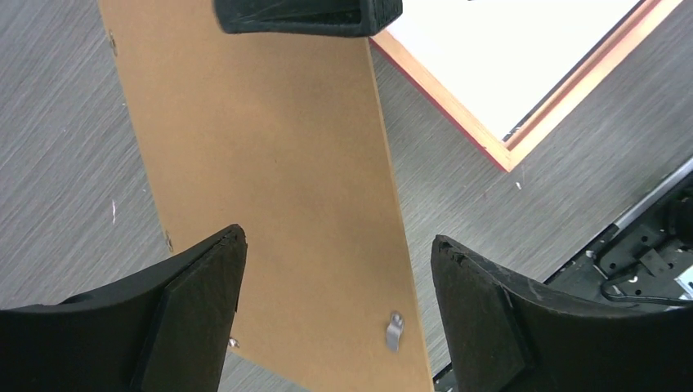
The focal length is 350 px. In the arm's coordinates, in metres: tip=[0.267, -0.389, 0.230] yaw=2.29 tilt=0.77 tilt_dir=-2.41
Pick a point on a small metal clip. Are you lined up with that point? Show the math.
Small metal clip: at (393, 332)
Where the gripper would land if it went straight down: (346, 193)
Error right in the image: about 0.027 m
Error up in the image: about -0.057 m
Image right, in the arm's axes = (cos(yaw), sin(yaw)) = (cos(2.29), sin(2.29)) = (-0.659, 0.752)
Image up, in the arm's axes = (-sin(yaw), cos(yaw)) = (-0.752, -0.659)
Move = error right * image right + error up * image up = 0.027 * (-0.659, 0.752) + (-0.057) * (-0.752, -0.659) = (0.025, 0.058) m
Target = tip + move = (0.267, -0.389) + (0.025, 0.058) = (0.292, -0.331) m
Distance to move = sqrt(0.025^2 + 0.058^2) = 0.063 m
Lined up (within 0.02 m)? 0.063 >= 0.02, so no
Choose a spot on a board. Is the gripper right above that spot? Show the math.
Board: at (506, 60)
Where the gripper would land if it went straight down: (346, 193)
Error right in the image: about 0.154 m
Error up in the image: about 0.129 m
Image right, in the arm's axes = (cos(yaw), sin(yaw)) = (cos(2.29), sin(2.29)) = (-0.659, 0.752)
Image up, in the arm's axes = (-sin(yaw), cos(yaw)) = (-0.752, -0.659)
Move = error right * image right + error up * image up = 0.154 * (-0.659, 0.752) + 0.129 * (-0.752, -0.659) = (-0.198, 0.031) m
Target = tip + move = (0.267, -0.389) + (-0.198, 0.031) = (0.069, -0.358) m
Distance to move = sqrt((-0.198)^2 + 0.031^2) = 0.200 m
Lined up (within 0.02 m)? 0.200 >= 0.02, so no
